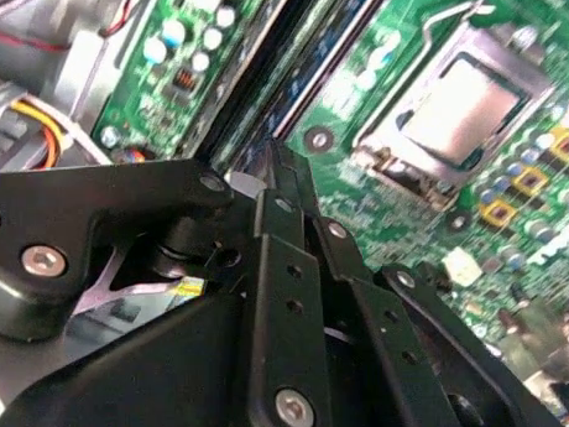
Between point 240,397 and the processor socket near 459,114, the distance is 15.6 cm.
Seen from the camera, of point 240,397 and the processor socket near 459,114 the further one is the processor socket near 459,114.
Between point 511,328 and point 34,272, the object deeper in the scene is point 511,328.
